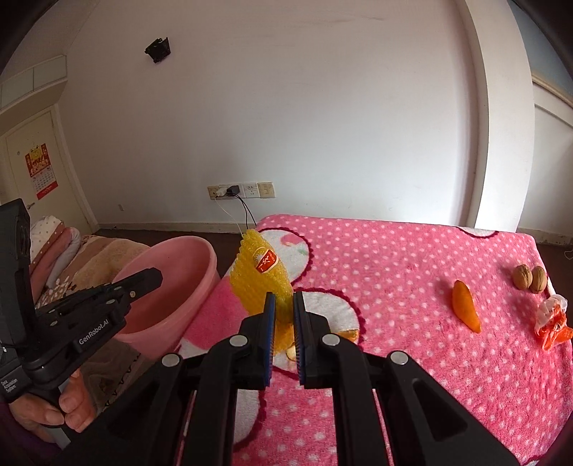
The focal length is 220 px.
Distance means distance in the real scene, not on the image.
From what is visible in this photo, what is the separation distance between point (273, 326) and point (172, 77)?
135.3 centimetres

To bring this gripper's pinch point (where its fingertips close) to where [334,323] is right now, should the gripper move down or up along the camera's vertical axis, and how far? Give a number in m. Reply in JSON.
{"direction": "down", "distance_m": 0.048}

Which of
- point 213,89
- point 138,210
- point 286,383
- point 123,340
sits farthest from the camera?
point 138,210

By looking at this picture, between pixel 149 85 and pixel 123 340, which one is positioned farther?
pixel 149 85

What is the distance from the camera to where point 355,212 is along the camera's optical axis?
101.7 centimetres

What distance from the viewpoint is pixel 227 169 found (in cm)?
111.2

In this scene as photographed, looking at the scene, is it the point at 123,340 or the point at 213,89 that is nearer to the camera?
the point at 123,340

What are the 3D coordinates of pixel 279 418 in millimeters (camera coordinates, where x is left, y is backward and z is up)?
(4, -145, -150)

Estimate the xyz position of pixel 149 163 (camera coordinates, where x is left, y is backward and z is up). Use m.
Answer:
(0.963, -1.277, 0.566)

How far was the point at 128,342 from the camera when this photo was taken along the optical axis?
20.9 cm

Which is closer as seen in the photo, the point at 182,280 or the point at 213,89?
the point at 182,280

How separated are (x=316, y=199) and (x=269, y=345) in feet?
3.339

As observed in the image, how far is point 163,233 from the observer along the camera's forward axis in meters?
1.620

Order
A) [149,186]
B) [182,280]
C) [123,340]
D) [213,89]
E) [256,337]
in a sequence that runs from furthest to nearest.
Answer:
[149,186] → [213,89] → [182,280] → [123,340] → [256,337]

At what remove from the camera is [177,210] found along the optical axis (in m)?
1.461

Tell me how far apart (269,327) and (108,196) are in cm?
256.8

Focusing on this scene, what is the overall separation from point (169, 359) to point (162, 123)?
4.681ft

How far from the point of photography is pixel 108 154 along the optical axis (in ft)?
4.504

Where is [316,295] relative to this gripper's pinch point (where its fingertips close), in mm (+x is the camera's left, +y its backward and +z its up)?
(-36, -125, -25)

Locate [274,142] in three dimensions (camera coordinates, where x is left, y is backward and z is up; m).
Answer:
(0.046, -0.939, 0.463)

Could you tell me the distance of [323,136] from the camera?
85.1 centimetres

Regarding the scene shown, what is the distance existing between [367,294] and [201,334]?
197 mm

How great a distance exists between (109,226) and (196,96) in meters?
2.160

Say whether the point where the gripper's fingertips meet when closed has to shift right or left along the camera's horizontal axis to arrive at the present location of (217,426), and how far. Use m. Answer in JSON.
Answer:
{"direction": "left", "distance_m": 0.018}

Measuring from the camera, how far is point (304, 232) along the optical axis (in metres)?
0.350

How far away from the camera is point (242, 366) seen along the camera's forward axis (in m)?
0.068

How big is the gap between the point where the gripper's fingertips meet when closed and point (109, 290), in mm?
143
